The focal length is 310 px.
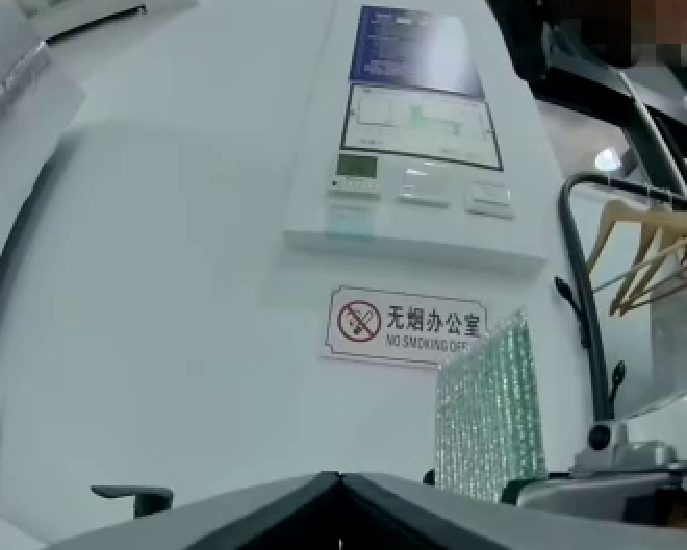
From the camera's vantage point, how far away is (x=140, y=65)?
0.786 meters

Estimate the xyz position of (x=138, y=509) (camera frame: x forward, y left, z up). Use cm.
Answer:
(24.2, 22.2, -24.4)

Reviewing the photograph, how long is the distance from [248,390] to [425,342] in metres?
0.270

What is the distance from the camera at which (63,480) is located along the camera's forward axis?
329 mm

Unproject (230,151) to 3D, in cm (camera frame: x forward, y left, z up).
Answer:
(60.6, 22.6, 25.5)

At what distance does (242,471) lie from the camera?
365mm

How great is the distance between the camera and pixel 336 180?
0.511 metres

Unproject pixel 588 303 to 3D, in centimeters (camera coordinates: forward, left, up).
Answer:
(42.4, -38.5, -3.4)

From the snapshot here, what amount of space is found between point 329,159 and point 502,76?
0.548m

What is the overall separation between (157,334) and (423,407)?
424 millimetres

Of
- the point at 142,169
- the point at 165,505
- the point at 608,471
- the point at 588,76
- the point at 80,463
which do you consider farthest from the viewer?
the point at 588,76

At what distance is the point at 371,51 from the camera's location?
71.3 centimetres

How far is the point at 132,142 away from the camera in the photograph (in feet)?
2.062

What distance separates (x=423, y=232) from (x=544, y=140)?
402 millimetres

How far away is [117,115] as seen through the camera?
0.678m

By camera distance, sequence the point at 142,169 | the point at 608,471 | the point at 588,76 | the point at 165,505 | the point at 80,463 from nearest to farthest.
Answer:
the point at 608,471 < the point at 165,505 < the point at 80,463 < the point at 142,169 < the point at 588,76

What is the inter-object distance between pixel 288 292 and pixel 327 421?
20.4 cm

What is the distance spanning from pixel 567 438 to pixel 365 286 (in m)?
0.383

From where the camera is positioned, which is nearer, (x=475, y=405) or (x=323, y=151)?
(x=475, y=405)

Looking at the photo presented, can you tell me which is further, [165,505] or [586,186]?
[586,186]

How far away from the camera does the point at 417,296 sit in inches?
19.09

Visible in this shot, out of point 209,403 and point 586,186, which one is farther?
point 586,186

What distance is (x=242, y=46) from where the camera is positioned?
0.788 metres
